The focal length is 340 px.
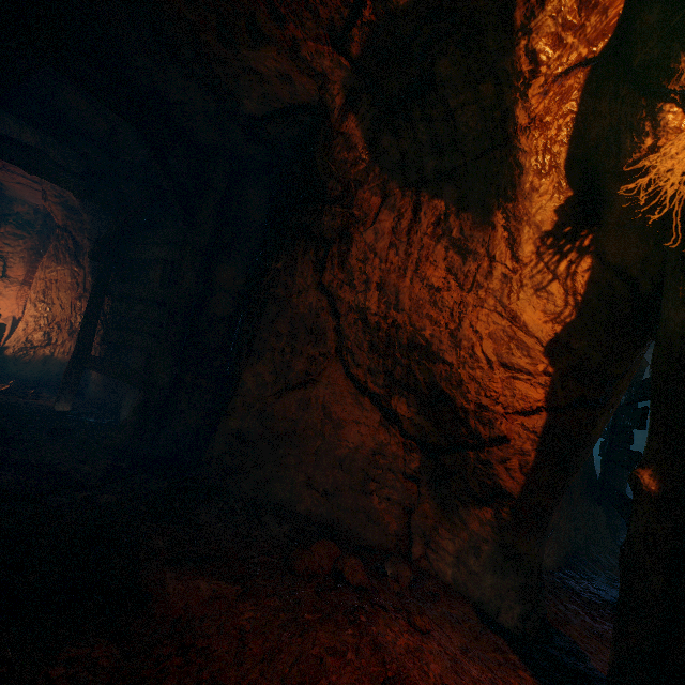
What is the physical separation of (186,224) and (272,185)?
5.16 feet

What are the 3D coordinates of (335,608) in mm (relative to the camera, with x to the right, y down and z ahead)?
(-47, 1781, 2293)

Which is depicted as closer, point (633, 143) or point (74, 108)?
point (633, 143)

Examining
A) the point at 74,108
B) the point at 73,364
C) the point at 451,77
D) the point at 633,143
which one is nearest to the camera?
the point at 633,143

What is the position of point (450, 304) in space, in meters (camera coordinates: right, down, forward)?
(1.01, -0.36, 3.23)

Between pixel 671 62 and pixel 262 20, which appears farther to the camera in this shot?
pixel 262 20

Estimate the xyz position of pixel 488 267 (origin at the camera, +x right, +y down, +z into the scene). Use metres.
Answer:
(1.31, -0.68, 3.07)

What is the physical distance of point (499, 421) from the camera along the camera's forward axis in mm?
2898

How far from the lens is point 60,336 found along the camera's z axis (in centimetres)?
777

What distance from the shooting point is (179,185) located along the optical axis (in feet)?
17.2

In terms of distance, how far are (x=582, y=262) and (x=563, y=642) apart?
306cm

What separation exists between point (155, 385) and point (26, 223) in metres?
9.51

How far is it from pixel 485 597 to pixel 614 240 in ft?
10.3

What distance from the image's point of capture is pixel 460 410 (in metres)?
3.06

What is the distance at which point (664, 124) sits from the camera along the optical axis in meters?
2.25

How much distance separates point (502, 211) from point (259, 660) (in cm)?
360

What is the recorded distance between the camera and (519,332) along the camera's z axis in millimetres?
2887

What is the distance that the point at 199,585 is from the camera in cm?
235

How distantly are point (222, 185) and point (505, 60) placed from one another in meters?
3.74

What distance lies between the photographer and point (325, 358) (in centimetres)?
401

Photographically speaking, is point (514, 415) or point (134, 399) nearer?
point (514, 415)

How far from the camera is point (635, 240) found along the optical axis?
8.37ft

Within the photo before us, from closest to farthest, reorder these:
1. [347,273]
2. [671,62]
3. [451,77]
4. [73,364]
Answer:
[671,62], [451,77], [347,273], [73,364]
